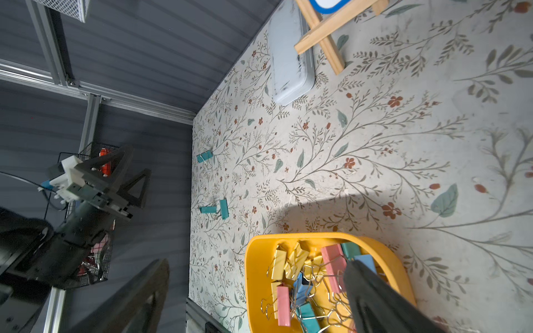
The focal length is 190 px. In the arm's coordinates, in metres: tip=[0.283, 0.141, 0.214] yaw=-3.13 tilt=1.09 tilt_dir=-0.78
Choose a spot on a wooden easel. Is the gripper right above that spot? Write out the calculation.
Wooden easel: at (319, 35)
Where the gripper would land: (402, 236)
Offset right in the image ≈ -0.031 m
Offset up in the image ≈ 0.229 m
Image right, in the arm's axes = (cos(yaw), sin(yaw)) = (cos(-3.13), sin(-3.13)) = (-1.000, -0.012)
Image up, in the arm's axes = (-sin(yaw), cos(yaw)) = (0.012, -1.000)
Move = offset right × image right + offset up × image up = -0.031 × (-1.000, -0.012) + 0.229 × (0.012, -1.000) = (0.034, -0.229) m
Goal = tip + move = (0.283, 0.141) + (0.034, -0.229) = (0.317, -0.088) m
Length of the move = √(0.034² + (-0.229)²) = 0.232 m
Lined up (within 0.02 m)? 0.232 ≥ 0.02, so no
